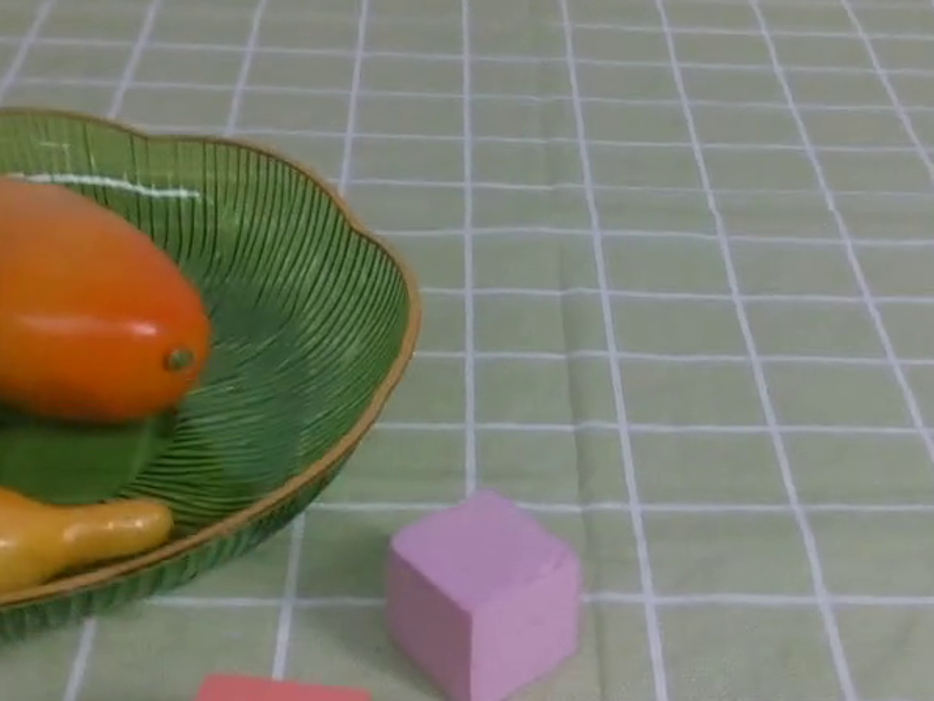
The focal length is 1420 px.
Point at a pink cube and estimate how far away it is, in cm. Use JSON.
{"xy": [482, 593], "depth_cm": 33.8}
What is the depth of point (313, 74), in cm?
66.1
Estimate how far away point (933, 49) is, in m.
0.724
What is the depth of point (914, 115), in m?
0.662
